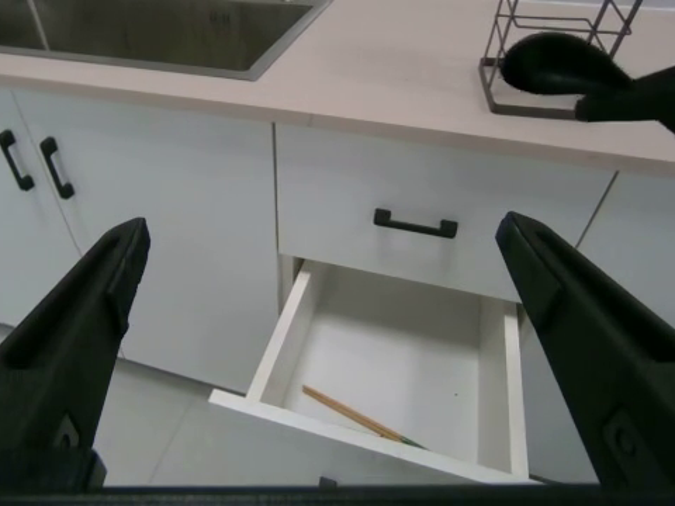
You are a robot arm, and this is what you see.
* **the point at (297, 177) range from camera:** 593 millimetres
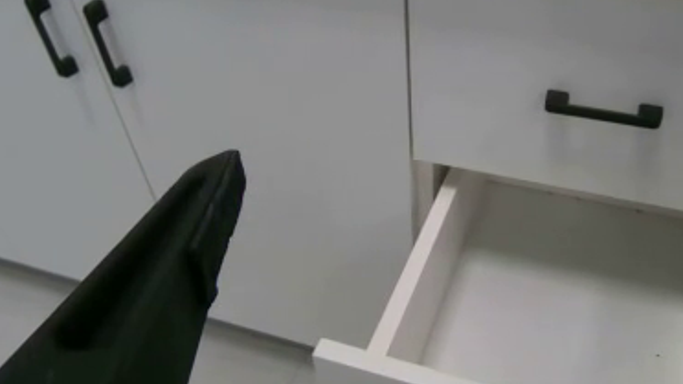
* **the point at (248, 219) range from camera:** 819 millimetres
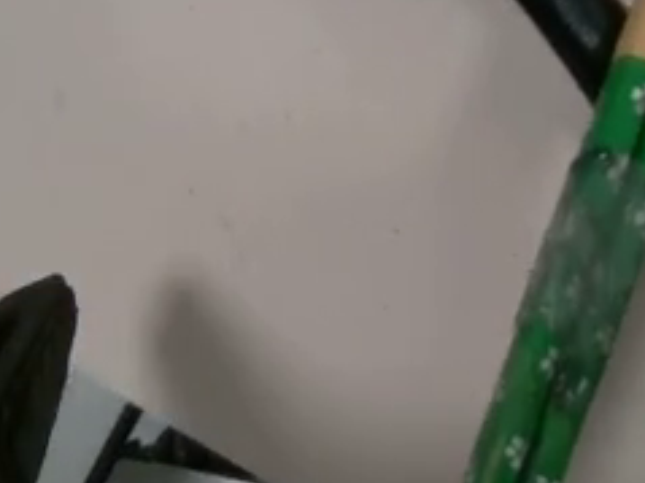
* **the point at (6, 117) range from camera:** 163 millimetres
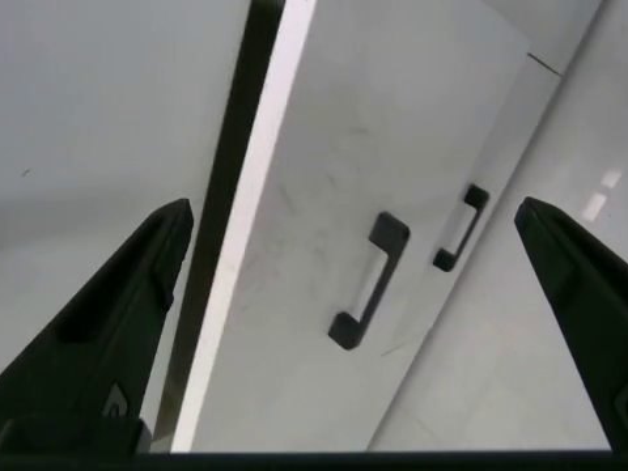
* **the point at (69, 189) range from camera:** 179 millimetres
